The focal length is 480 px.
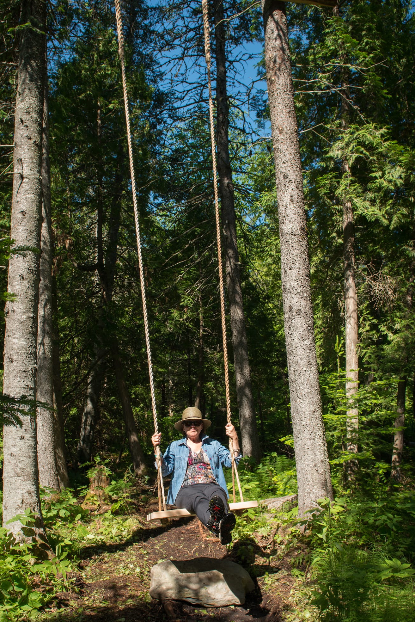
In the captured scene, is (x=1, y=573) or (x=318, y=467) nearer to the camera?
(x=1, y=573)

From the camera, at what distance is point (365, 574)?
3358 mm

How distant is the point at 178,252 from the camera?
9894 millimetres

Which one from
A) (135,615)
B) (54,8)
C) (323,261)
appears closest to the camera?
(135,615)

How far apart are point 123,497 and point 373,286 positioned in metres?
6.05

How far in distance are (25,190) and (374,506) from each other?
512 cm

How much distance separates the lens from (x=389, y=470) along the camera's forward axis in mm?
8009

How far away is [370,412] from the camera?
783 centimetres

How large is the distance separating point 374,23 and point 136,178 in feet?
17.7

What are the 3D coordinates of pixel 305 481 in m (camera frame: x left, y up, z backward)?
(-1.08, -1.87, -5.16)

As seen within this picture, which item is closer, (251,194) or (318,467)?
(318,467)

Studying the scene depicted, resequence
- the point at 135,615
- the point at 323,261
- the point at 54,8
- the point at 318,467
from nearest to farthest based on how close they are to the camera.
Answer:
the point at 135,615 → the point at 318,467 → the point at 54,8 → the point at 323,261

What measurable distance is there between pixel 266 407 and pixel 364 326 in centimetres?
1247

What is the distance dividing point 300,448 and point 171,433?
38.5ft

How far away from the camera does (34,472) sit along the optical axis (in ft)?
16.6

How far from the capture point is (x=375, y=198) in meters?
8.90

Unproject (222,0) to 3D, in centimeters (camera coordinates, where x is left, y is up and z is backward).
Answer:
(-30, 649, -1050)

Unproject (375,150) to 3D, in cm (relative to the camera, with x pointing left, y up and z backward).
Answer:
(-301, 286, -882)

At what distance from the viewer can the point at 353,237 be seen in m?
9.25

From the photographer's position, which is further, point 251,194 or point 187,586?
point 251,194

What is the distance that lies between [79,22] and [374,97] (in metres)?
5.36

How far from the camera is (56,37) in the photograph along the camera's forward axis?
274 inches

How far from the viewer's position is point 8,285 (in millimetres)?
5345
